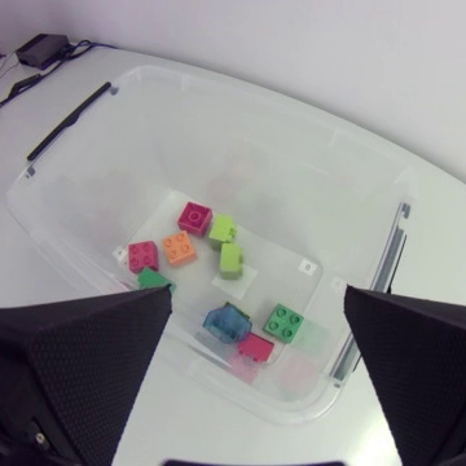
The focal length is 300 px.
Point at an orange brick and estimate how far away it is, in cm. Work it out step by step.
Pixel: (179, 251)
Opposite edges: (172, 234), (184, 263)
Size in the image = √((184 - 172)² + (263 - 234)²) = 31 px
Physical size ≈ 3.6 cm
Depth = focal length · physical size / size in the image = 300 · 3.6 / 31 = 34.8 cm
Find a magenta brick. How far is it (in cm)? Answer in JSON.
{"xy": [197, 214], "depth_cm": 34.4}
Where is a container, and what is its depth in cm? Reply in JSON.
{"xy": [190, 136], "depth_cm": 28.4}
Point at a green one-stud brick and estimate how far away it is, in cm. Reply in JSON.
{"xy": [282, 324], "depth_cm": 28.5}
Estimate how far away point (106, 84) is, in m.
0.229
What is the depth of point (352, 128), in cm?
45.9
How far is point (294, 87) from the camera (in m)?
0.483
